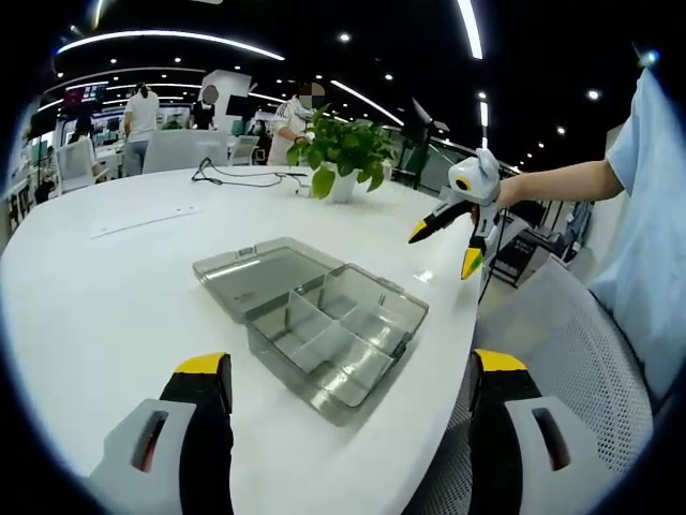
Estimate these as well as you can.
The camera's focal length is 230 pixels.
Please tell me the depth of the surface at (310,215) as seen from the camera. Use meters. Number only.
0.570
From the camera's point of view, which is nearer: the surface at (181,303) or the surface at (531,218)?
surface at (181,303)
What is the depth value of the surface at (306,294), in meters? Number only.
0.236
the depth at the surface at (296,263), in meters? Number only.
0.298
